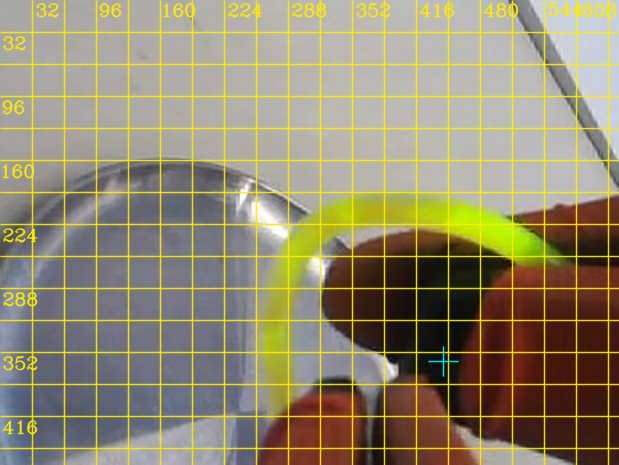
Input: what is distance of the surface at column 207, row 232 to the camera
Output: about 51.1 centimetres
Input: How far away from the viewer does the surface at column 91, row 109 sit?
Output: about 50.7 centimetres
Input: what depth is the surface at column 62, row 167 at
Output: about 47.5 centimetres
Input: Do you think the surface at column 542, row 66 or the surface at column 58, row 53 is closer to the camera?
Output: the surface at column 58, row 53
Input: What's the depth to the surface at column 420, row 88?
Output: about 74.8 centimetres
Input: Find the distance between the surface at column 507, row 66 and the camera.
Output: about 87.6 centimetres
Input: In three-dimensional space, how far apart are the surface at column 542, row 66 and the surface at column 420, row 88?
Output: about 24.2 centimetres
